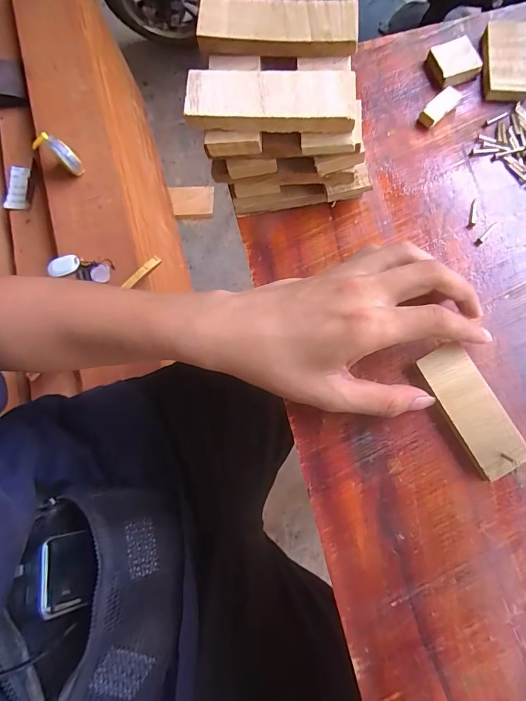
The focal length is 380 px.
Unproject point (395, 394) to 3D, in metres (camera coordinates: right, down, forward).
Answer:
(0.082, 0.026, 0.229)

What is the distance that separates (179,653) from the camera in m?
0.387

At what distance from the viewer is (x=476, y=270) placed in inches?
10.19

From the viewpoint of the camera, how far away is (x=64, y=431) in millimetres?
431

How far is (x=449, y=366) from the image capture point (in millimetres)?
241

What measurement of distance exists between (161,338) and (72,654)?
0.907 feet

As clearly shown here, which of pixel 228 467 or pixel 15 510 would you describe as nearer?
pixel 15 510

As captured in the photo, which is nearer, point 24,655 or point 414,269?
point 414,269

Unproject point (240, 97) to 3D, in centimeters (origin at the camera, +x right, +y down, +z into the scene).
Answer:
(-1.3, -14.9, 21.5)

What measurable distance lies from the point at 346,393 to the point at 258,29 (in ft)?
0.745

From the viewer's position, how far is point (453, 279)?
21.6 cm

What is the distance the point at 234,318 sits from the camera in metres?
0.233

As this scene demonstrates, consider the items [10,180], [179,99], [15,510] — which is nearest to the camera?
[15,510]

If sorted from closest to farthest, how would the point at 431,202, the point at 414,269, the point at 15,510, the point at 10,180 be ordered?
1. the point at 414,269
2. the point at 431,202
3. the point at 15,510
4. the point at 10,180

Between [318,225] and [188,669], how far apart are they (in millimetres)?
431

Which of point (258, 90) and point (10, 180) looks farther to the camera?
point (10, 180)

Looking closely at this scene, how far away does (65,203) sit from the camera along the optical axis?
2.575 feet

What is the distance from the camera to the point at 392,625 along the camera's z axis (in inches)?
9.26

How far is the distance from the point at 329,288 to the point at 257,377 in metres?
0.068

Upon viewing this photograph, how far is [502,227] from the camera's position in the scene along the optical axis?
261mm

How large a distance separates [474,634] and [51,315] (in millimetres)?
339

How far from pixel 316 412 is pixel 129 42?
1832 millimetres

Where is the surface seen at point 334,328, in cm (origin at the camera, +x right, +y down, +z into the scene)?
(4.1, -1.3, 21.0)
